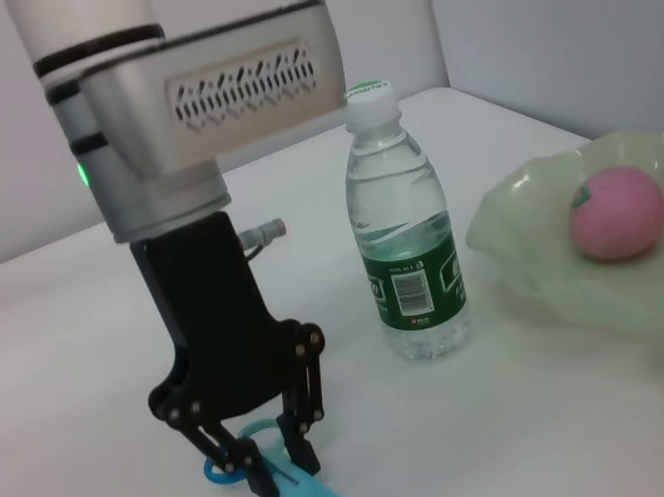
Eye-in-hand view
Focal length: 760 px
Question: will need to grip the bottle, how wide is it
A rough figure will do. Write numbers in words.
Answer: Six centimetres

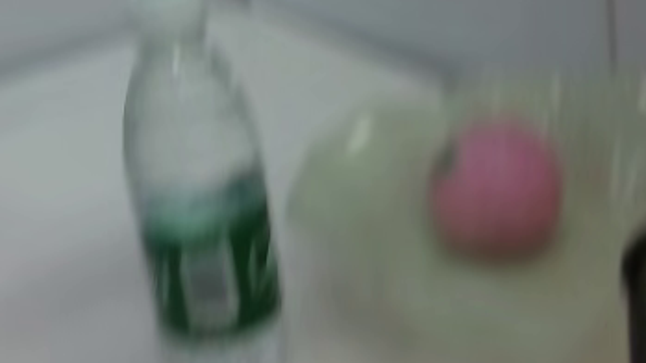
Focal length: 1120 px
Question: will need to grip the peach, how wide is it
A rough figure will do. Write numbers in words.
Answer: Six centimetres

